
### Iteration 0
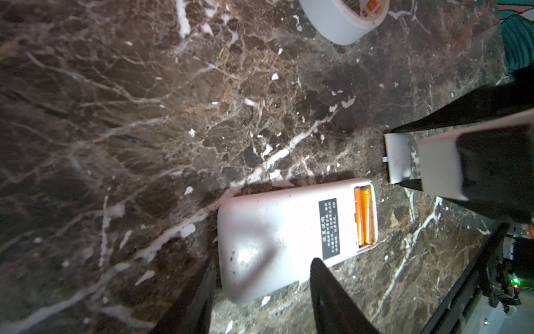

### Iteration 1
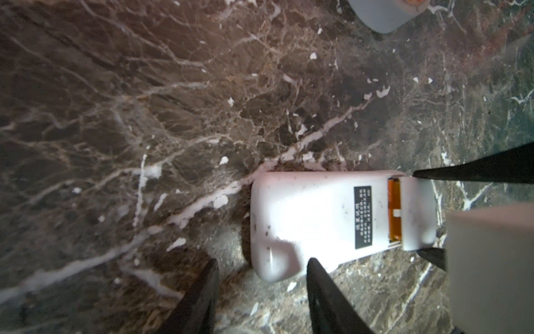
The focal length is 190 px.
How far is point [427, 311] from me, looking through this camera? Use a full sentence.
The depth at point [427, 311] is 18.4 centimetres.

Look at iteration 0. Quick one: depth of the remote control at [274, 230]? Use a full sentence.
Seen from the camera, the remote control at [274, 230] lies at a depth of 11.0 centimetres.

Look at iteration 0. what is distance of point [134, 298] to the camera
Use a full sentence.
The distance from the camera to point [134, 298] comes out to 9.3 centimetres.

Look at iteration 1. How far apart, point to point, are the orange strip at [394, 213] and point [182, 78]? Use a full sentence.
A straight line from the orange strip at [394, 213] to point [182, 78] would be 15.9 centimetres long.

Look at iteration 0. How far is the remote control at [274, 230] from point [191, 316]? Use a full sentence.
The distance of the remote control at [274, 230] from point [191, 316] is about 5.7 centimetres.

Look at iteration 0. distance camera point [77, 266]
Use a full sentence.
Point [77, 266] has a depth from the camera of 8.4 centimetres.

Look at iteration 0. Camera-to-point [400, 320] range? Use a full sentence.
The depth of point [400, 320] is 19.2 centimetres.

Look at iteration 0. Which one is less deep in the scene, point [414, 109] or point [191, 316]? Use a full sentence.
Depth-wise, of point [414, 109] and point [191, 316], the nearer is point [191, 316].

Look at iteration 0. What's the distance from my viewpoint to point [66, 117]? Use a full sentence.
Along the camera's viewing axis, point [66, 117] is 8.5 centimetres out.

